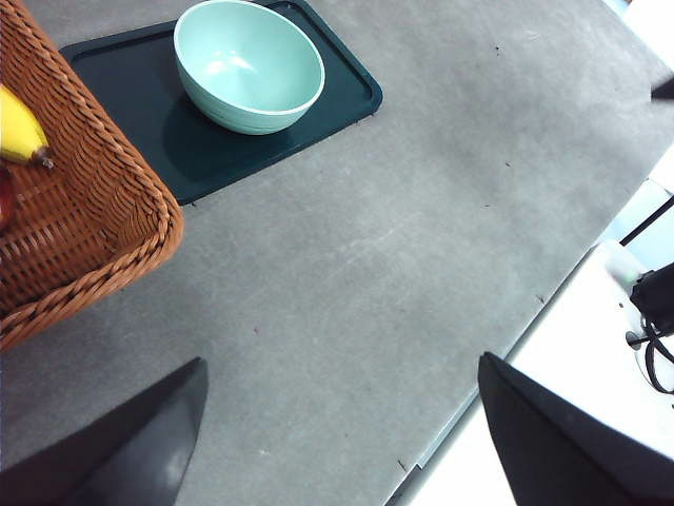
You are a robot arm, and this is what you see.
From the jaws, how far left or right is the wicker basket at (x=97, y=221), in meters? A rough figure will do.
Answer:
Left by 0.17 meters.
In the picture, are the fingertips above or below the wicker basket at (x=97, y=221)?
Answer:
Below.
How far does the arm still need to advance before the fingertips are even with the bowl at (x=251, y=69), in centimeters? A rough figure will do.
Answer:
37 centimeters.
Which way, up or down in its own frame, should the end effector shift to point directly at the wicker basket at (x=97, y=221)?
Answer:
Down.
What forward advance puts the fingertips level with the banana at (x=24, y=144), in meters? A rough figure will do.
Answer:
0.19 meters.
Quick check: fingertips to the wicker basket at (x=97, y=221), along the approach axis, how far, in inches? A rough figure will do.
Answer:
8 inches.
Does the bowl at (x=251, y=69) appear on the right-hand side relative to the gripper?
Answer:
No.
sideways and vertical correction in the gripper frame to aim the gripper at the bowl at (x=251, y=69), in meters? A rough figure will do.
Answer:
Left by 0.09 meters / up by 0.08 meters.
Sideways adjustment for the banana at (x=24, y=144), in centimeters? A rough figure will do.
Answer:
Left by 20 centimeters.
